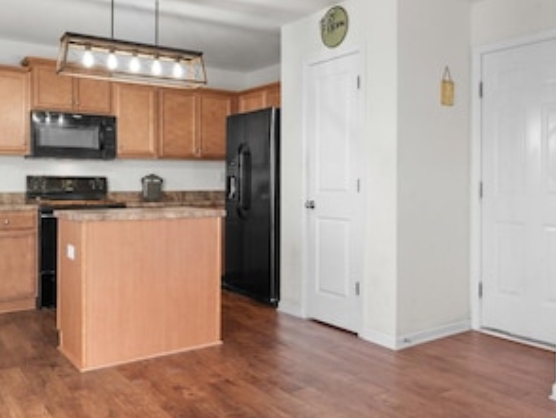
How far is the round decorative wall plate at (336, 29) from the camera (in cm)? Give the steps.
Edges: (334, 5), (334, 48)
Real span ≈ 33.3 cm
Span in the image = 48 - 5 = 43 px
Focal length ≈ 540 px
Depth = focal length · real span / span in the image = 540 · 33.3 / 43 = 418.2 cm
